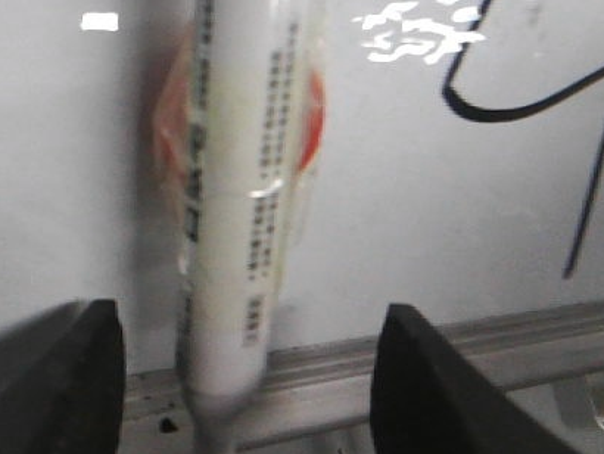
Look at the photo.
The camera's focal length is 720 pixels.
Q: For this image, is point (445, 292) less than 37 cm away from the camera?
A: Yep
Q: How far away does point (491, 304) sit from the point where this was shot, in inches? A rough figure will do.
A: 7 in from the camera.
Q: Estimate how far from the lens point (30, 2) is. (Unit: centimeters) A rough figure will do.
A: Somewhere near 10 cm.
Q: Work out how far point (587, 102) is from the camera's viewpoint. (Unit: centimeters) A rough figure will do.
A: About 17 cm.
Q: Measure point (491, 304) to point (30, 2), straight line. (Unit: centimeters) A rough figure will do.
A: 13 cm
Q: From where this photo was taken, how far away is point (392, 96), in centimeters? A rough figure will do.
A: That's 14 cm.
